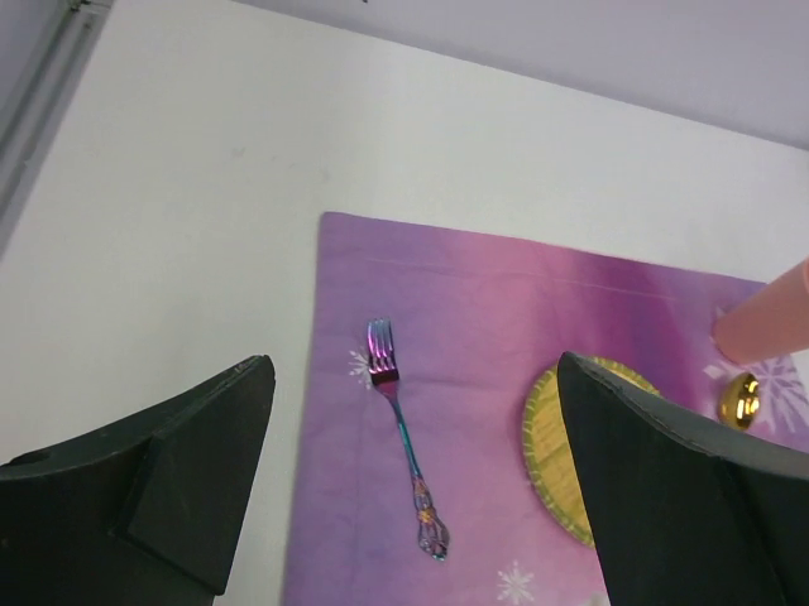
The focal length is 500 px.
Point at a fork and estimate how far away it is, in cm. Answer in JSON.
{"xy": [434, 535], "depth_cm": 39.1}
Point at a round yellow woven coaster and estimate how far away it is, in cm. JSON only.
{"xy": [546, 448], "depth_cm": 43.9}
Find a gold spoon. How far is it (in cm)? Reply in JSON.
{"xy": [740, 403], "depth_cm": 51.5}
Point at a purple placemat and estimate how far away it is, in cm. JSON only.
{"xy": [484, 309], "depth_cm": 50.1}
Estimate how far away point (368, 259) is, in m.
0.49
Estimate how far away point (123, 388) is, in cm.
38.1
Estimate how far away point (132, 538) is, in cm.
7.7
